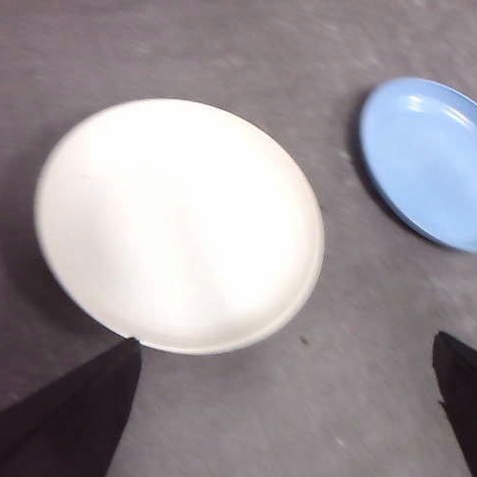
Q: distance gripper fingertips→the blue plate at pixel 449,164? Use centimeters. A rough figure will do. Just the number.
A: 41
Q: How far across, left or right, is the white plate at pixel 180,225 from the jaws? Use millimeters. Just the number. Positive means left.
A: 85
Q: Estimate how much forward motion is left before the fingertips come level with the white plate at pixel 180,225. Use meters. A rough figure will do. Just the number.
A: 0.22
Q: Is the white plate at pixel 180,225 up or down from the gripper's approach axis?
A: down
